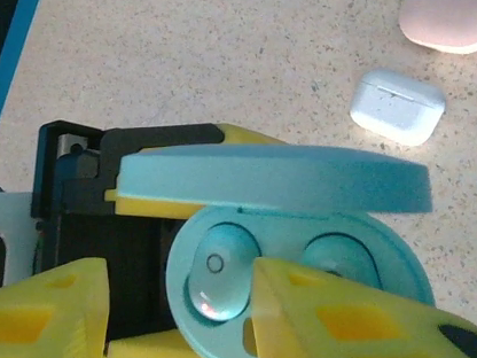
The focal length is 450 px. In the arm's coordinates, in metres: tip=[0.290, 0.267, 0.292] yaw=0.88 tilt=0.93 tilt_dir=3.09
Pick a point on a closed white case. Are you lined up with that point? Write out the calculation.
Closed white case: pixel (397, 106)
Going straight down, the gripper lands at: (221, 273)
Error right in the picture ≈ -0.006 m, after correcting for the viewing angle (in raw pixels, the point is right of the landing spot)
Error up in the picture ≈ 0.091 m
Picture right, in the arm's axes = (cos(yaw), sin(yaw)) = (cos(0.88), sin(0.88)) = (0.637, 0.771)
Picture up, in the arm's axes = (-sin(yaw), cos(yaw)) = (-0.771, 0.637)
Move = error right × picture right + error up × picture up = -0.006 × (0.637, 0.771) + 0.091 × (-0.771, 0.637) = (-0.074, 0.053) m
Target = tip + move = (0.290, 0.267) + (-0.074, 0.053) = (0.216, 0.320) m
Distance to move = √((-0.074)² + 0.053²) = 0.091 m
Lined up (within 0.02 m)? 0.091 ≥ 0.02, so no
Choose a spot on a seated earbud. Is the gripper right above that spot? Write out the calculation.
Seated earbud: pixel (219, 285)
Going straight down, the gripper lands at: (221, 273)
Error right in the picture ≈ -0.001 m
Error up in the picture ≈ -0.002 m
Picture right, in the arm's axes = (cos(yaw), sin(yaw)) = (cos(0.88), sin(0.88)) = (0.637, 0.771)
Picture up, in the arm's axes = (-sin(yaw), cos(yaw)) = (-0.771, 0.637)
Move = error right × picture right + error up × picture up = -0.001 × (0.637, 0.771) + (-0.002) × (-0.771, 0.637) = (0.001, -0.002) m
Target = tip + move = (0.290, 0.267) + (0.001, -0.002) = (0.291, 0.265) m
Distance to move = √(0.001² + (-0.002)²) = 0.002 m
Lined up (within 0.02 m)? 0.002 < 0.02, so yes
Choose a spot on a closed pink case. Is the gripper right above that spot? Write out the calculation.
Closed pink case: pixel (448, 18)
Going straight down, the gripper lands at: (221, 273)
Error right in the picture ≈ 0.033 m
Error up in the picture ≈ 0.143 m
Picture right, in the arm's axes = (cos(yaw), sin(yaw)) = (cos(0.88), sin(0.88)) = (0.637, 0.771)
Picture up, in the arm's axes = (-sin(yaw), cos(yaw)) = (-0.771, 0.637)
Move = error right × picture right + error up × picture up = 0.033 × (0.637, 0.771) + 0.143 × (-0.771, 0.637) = (-0.089, 0.117) m
Target = tip + move = (0.290, 0.267) + (-0.089, 0.117) = (0.201, 0.384) m
Distance to move = √((-0.089)² + 0.117²) = 0.147 m
Lined up (within 0.02 m)? 0.147 ≥ 0.02, so no
